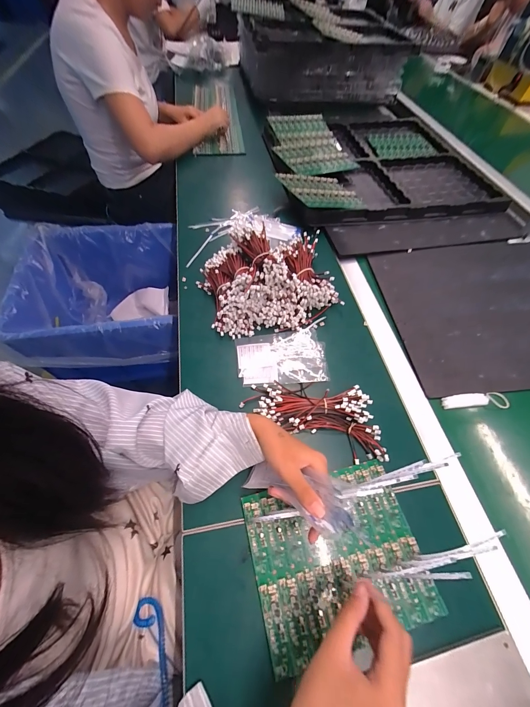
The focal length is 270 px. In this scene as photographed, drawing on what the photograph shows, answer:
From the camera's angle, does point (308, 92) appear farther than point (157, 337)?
Yes

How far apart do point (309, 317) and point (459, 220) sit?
46.7cm

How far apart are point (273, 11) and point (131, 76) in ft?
2.320

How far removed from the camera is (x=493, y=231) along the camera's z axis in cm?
63.2

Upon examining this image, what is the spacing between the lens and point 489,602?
0.309 m

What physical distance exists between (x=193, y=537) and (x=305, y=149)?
933mm

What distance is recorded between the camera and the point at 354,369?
47.9cm

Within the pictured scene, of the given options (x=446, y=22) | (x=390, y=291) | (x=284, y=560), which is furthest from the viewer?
(x=446, y=22)

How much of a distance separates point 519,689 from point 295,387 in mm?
376

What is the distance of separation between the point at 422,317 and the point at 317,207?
1.095 ft

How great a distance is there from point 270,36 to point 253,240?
32.58 inches

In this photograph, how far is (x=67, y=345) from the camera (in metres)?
0.662

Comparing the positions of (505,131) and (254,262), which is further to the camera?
(505,131)

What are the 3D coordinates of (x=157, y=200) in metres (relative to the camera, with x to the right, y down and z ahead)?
(-0.375, -0.530, 0.931)

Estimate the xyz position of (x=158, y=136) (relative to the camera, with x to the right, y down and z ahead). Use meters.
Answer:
(-0.292, -0.595, 0.734)

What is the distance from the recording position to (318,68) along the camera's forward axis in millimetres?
843

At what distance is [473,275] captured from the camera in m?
0.567

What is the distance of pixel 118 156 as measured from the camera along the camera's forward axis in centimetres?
79.8

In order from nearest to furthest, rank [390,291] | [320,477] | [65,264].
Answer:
[320,477] → [390,291] → [65,264]

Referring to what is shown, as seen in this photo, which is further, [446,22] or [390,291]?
[446,22]

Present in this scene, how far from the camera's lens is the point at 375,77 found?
932 mm

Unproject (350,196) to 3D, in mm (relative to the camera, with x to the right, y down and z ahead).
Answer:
(213, -388, 664)

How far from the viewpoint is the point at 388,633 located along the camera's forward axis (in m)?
0.226
